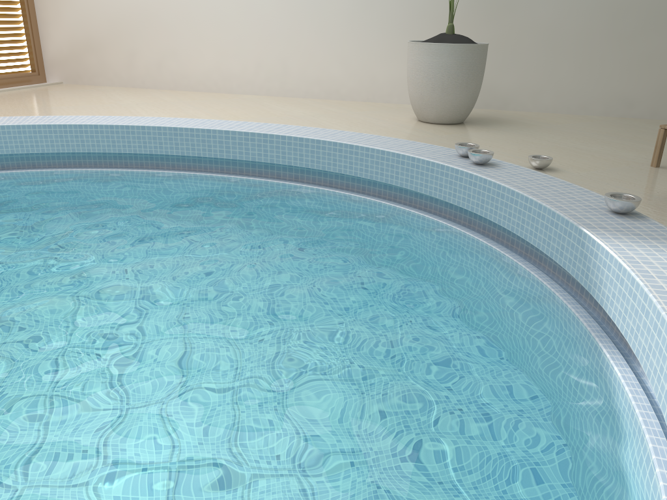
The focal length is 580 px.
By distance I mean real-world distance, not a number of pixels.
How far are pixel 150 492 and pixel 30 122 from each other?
3507 mm

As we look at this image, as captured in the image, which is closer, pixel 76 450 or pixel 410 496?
pixel 410 496

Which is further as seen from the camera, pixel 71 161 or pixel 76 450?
pixel 71 161

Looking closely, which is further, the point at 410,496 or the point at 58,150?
the point at 58,150

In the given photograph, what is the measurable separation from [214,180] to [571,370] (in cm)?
279

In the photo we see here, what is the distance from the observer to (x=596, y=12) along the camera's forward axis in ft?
17.1

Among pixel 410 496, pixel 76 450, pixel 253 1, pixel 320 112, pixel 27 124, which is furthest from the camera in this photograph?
pixel 253 1

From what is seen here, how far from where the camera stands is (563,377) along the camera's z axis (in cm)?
188

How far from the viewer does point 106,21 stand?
6521mm

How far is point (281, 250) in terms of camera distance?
9.31 ft

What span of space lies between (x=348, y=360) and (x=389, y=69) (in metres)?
4.52

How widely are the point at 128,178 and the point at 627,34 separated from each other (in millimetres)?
4472

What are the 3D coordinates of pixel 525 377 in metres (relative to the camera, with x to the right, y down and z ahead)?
(0.62, 0.41, 1.87)

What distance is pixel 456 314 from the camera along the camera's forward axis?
2262mm

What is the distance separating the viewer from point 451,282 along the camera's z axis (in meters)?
2.54

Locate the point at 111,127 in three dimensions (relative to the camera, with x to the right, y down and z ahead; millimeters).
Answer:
(-1572, -868, 4083)

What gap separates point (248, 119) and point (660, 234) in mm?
3479

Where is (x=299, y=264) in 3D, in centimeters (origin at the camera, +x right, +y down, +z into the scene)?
(-16, 7, 269)

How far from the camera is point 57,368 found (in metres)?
1.86

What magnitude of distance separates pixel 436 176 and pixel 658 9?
11.0 feet

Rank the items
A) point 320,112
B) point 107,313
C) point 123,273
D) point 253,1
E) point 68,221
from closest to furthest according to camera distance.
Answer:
point 107,313
point 123,273
point 68,221
point 320,112
point 253,1

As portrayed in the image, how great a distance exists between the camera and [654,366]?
1604mm

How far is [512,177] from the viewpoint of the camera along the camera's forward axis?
2929 mm
